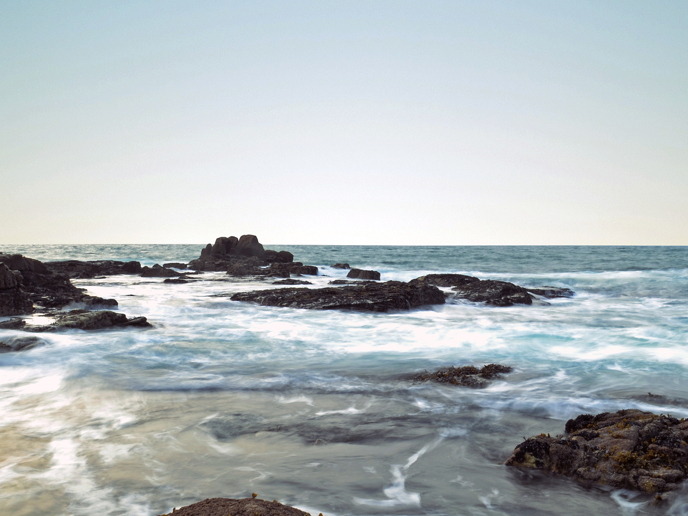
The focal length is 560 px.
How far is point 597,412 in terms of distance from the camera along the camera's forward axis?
9.43m

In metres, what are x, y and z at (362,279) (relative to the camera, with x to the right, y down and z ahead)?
(1.19, 1.35, 35.68)

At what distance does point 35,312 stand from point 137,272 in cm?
2506

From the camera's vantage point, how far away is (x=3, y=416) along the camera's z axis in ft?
30.7

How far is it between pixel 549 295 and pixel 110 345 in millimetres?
20764

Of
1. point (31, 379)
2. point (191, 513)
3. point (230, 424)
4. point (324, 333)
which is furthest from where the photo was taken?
point (324, 333)

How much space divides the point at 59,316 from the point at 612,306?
21659mm

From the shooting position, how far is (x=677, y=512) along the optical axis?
5.77 m

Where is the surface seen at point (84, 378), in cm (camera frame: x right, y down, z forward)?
(-543, 251, 1185)

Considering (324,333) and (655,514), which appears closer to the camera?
(655,514)

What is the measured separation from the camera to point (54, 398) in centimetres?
1047

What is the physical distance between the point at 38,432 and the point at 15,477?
1917mm

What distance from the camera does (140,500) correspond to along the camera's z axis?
20.4ft

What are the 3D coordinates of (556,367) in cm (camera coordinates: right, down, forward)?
(483, 248, 1293)

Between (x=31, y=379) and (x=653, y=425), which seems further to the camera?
(x=31, y=379)

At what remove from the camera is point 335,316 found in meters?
20.4

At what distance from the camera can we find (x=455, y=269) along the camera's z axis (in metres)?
52.1

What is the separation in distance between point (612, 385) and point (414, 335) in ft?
21.2

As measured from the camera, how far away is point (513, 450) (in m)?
7.44

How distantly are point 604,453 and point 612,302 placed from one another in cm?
2176

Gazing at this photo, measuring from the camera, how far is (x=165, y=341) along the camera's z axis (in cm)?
1576

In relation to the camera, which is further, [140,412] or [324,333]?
[324,333]

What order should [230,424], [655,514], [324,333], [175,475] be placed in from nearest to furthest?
[655,514]
[175,475]
[230,424]
[324,333]
